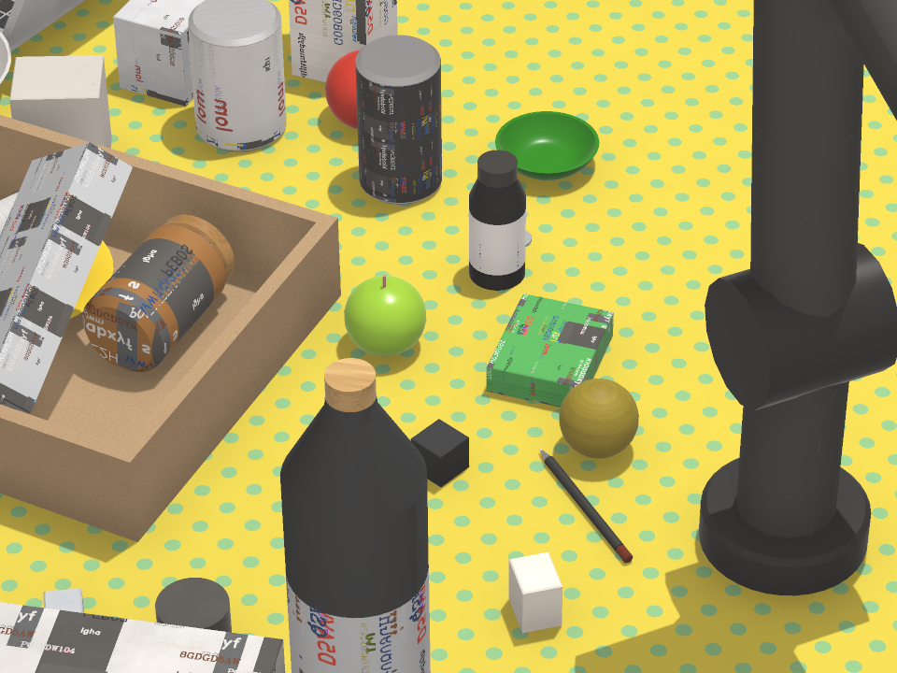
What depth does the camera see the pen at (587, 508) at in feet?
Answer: Roughly 6.9 ft
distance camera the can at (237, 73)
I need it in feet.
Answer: Roughly 7.8 ft
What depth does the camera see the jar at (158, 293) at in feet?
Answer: Roughly 7.2 ft
